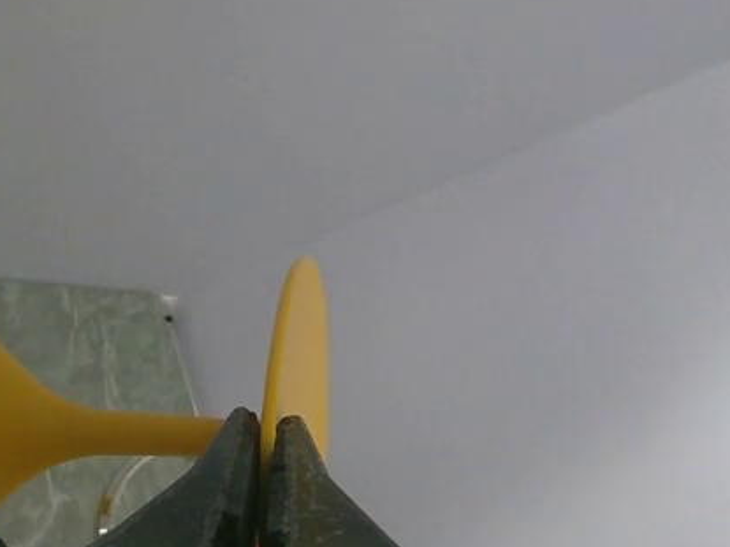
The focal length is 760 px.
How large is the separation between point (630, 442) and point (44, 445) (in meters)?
0.699

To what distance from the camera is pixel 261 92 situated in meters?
0.491

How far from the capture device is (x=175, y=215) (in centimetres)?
64.6

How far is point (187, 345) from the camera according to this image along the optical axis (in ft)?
3.000

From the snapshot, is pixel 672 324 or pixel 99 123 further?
pixel 672 324

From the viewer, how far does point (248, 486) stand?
103mm

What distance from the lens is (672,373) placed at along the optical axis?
0.747 meters

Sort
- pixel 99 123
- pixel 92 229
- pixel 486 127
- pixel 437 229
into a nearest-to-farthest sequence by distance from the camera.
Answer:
pixel 99 123 → pixel 92 229 → pixel 486 127 → pixel 437 229

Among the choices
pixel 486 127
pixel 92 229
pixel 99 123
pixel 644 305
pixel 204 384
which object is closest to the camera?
pixel 99 123

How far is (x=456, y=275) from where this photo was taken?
2.686 ft

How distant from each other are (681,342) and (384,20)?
46.1 centimetres

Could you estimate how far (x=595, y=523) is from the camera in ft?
2.483

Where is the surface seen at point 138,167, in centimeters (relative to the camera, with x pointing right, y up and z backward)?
(-16.1, 7.4, -53.2)

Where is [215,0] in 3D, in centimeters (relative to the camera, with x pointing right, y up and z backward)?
(-7.5, 13.5, -38.2)

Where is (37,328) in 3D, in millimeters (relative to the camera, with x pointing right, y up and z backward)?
(-291, -48, -650)

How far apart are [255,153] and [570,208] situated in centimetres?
35.6

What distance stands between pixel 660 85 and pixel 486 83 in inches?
9.50

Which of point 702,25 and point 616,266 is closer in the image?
point 702,25

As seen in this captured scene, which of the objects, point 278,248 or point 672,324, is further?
point 278,248

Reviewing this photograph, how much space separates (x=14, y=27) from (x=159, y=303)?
0.543 m

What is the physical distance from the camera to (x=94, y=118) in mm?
446

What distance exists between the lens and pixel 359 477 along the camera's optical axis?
0.835 meters
